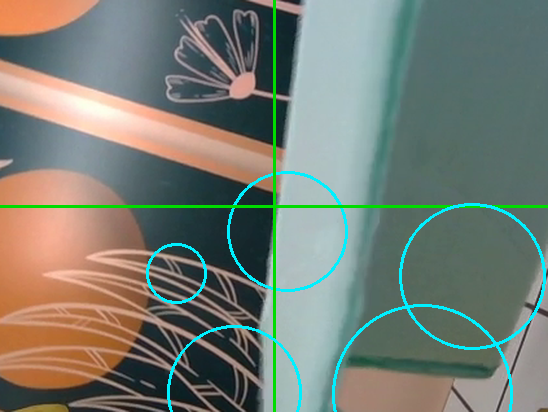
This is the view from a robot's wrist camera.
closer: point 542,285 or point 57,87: point 542,285
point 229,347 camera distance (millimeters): 517
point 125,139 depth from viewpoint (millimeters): 524
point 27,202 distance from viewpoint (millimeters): 532
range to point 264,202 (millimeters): 514
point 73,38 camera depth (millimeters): 527
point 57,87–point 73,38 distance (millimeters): 51
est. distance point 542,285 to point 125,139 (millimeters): 400
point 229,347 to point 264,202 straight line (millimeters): 152
